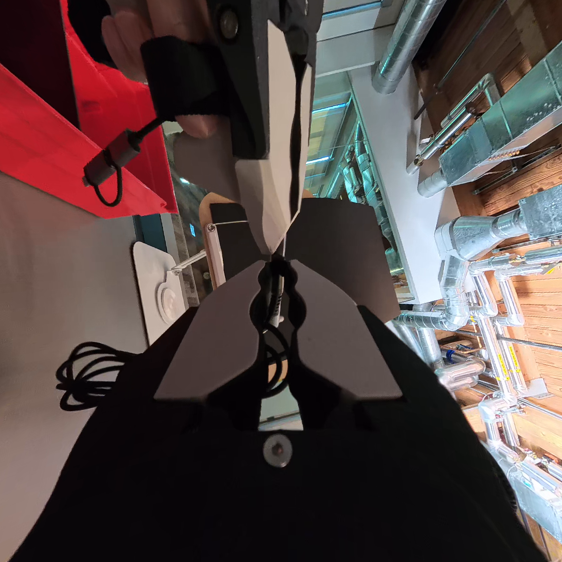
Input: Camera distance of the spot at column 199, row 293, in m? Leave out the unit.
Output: 2.95
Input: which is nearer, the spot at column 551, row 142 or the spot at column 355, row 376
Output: spot at column 355, row 376
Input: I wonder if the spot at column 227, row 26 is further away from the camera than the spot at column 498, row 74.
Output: no
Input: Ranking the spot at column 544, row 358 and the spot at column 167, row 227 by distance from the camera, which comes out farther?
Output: spot at column 544, row 358
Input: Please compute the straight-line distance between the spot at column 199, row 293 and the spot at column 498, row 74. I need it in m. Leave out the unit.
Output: 3.76
